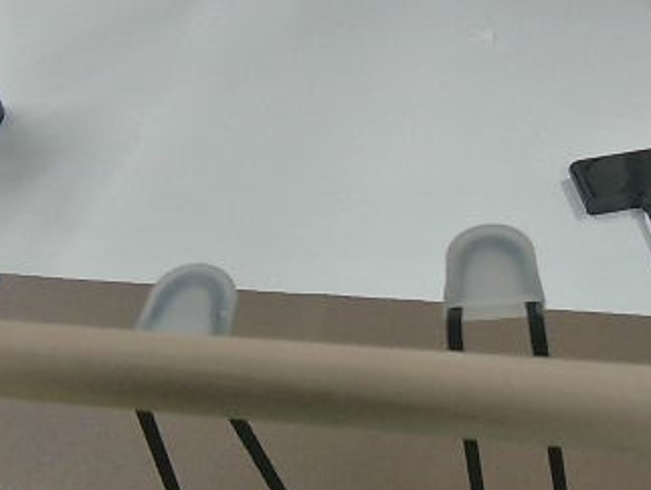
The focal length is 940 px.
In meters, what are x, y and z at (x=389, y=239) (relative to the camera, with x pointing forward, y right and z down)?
(0.612, 0.042, -0.003)

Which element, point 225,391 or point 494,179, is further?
point 494,179

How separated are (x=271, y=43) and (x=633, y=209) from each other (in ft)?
1.208

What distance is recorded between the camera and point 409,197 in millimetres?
642

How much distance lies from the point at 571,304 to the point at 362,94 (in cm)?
27.9

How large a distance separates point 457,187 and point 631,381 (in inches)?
19.80

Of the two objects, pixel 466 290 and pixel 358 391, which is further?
pixel 466 290

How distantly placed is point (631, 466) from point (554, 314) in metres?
0.082

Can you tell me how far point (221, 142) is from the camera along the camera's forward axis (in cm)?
72.3

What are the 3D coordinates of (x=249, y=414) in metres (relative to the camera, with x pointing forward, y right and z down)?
(0.163, -0.013, 0.029)

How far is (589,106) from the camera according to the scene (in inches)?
27.20

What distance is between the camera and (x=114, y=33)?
0.883 metres

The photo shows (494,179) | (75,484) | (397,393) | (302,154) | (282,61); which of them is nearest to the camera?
(397,393)

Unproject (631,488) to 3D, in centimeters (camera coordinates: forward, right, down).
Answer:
(32.7, 11.0, 8.8)

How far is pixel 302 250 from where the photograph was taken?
0.617m

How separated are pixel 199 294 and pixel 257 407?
47 millimetres

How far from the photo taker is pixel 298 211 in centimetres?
64.8

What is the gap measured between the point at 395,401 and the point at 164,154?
23.25 inches

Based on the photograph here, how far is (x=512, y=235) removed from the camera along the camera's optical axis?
0.663 ft

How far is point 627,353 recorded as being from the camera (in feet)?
1.225

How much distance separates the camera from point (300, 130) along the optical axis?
2.370 feet

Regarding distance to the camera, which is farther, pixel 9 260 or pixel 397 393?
pixel 9 260

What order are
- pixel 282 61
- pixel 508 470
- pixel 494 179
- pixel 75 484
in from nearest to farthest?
pixel 508 470 < pixel 75 484 < pixel 494 179 < pixel 282 61
